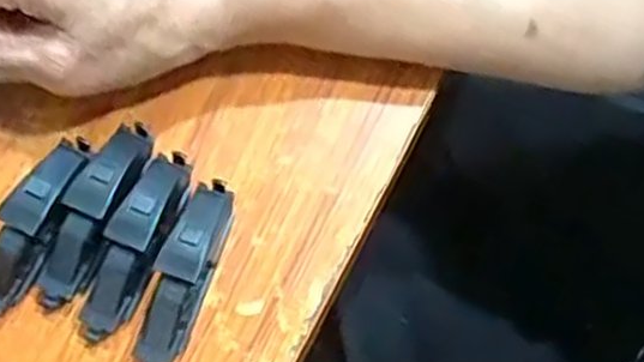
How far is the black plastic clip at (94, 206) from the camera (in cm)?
34.2
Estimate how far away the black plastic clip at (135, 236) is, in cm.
33.8
